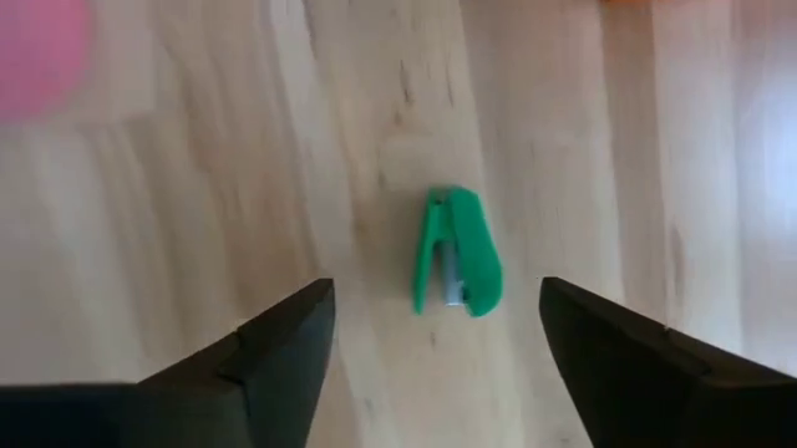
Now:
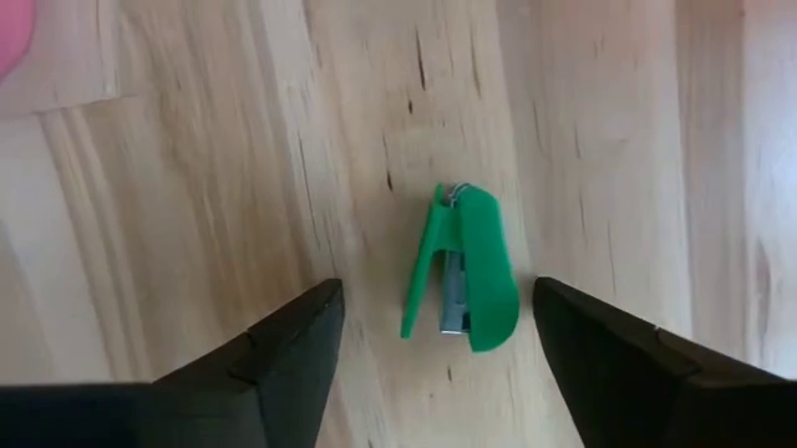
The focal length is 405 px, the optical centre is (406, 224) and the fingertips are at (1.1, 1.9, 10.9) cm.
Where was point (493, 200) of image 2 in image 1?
[477, 199]
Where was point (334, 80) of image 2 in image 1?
[336, 98]
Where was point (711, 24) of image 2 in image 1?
[630, 57]
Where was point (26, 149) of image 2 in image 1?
[77, 159]
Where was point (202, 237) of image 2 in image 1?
[223, 228]
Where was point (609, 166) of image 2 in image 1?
[557, 166]
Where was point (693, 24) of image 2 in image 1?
[617, 57]
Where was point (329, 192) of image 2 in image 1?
[333, 191]
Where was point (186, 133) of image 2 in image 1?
[211, 143]
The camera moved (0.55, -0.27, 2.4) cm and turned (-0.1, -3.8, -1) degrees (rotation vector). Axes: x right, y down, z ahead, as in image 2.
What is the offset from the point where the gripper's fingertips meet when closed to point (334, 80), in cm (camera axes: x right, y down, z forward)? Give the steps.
In image 1: (336, 98)
Lens distortion: small
Corrected for the turn = (336, 98) rotated by (0.1, 3.8, 1) degrees = (366, 97)
Parallax in x = 366 - 334 = 32 px
Pixels from centre = 366 - 406 = -40 px
Depth = (focal length × move right - pixels from centre × move ahead) / parallax = (405 × 0.55 - (-40) × 2.4) / 32 = (222.75 - (-96)) / 32 = 318.75 / 32 = 10.0 cm
Right of the camera = (x - centre x) × depth / focal length = (334 - 406) × 10.0 / 405 = -1.8 cm
Down from the camera = (y - centre y) × depth / focal length = (80 - 224) × 10.0 / 405 = -3.6 cm
From the fingertips = (right, down, depth) - fingertips = (-1.8, -3.6, 10.0) - (1.1, 1.9, 10.9) = (-2.9, -5.5, -0.9) cm
Would the fingertips close on that exact spot? no
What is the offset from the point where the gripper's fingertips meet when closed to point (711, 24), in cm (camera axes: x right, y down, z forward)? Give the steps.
In image 1: (630, 57)
Lens distortion: small
Corrected for the turn = (630, 57) rotated by (0.1, 3.8, 1) degrees = (670, 54)
Parallax in x = 670 - 711 = -41 px
Pixels from centre = 670 - 406 = 264 px
Depth = (focal length × move right - pixels from centre × move ahead) / parallax = (405 × 0.55 - 264 × 2.4) / (-41) = (222.75 - 633.6) / (-41) = -410.85 / (-41) = 10.0 cm
Right of the camera = (x - centre x) × depth / focal length = (711 - 406) × 10.0 / 405 = 7.5 cm
Down from the camera = (y - centre y) × depth / focal length = (24 - 224) × 10.0 / 405 = -4.9 cm
From the fingertips = (right, down, depth) - fingertips = (7.5, -4.9, 10.0) - (1.1, 1.9, 10.9) = (6.4, -6.8, -0.9) cm
Would the fingertips close on that exact spot? no
